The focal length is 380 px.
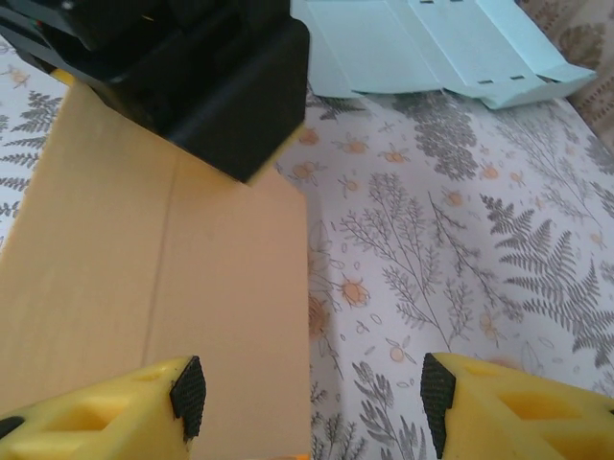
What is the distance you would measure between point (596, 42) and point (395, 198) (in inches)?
14.20

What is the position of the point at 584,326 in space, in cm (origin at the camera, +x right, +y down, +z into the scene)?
(21.4, 7.5, 28.9)

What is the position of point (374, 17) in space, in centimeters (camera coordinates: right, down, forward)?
(7.5, -24.6, 43.2)

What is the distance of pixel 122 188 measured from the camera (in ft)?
0.388

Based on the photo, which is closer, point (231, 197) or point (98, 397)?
point (98, 397)

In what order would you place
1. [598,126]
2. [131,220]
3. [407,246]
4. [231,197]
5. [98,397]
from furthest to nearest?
[598,126] → [407,246] → [231,197] → [131,220] → [98,397]

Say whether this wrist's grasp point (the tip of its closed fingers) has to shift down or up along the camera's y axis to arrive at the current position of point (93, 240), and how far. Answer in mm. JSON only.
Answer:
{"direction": "up", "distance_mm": 33}

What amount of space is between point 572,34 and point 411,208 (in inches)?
14.58

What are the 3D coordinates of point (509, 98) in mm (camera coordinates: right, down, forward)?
(206, -136, 383)

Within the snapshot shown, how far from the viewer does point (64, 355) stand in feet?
0.309

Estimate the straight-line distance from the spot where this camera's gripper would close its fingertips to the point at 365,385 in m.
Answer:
0.152

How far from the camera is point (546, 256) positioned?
0.314 meters

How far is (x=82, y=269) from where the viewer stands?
102 mm

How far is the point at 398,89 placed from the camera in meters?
0.376

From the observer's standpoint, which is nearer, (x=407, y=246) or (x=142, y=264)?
(x=142, y=264)

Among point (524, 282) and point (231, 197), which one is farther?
point (524, 282)

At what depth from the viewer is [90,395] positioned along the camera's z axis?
70mm

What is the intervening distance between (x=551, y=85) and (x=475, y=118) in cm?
8.3

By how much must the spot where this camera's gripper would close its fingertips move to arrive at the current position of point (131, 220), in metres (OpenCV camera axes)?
(-0.058, -0.038, 0.027)

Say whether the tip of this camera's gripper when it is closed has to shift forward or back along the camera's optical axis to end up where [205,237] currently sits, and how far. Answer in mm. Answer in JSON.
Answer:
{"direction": "forward", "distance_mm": 58}

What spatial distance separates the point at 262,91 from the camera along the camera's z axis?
0.118m

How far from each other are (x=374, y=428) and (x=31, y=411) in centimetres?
19.6

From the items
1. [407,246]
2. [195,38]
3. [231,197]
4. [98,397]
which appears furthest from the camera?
[407,246]

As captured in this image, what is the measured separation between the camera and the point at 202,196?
0.506 feet

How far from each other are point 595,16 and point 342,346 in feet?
1.627

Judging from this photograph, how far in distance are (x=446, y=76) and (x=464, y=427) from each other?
0.412 metres

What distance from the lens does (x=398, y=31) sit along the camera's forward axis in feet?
1.408
